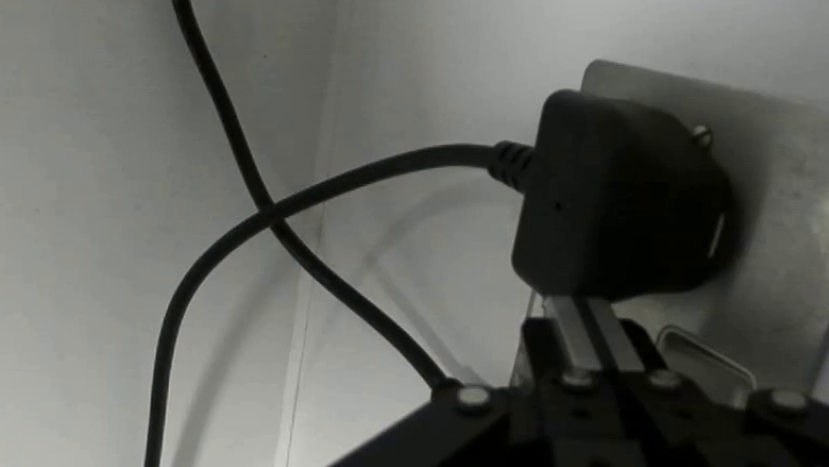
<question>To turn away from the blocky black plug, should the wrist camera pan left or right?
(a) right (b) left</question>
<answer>(b) left</answer>
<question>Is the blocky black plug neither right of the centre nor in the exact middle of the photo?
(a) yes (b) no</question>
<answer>(b) no</answer>
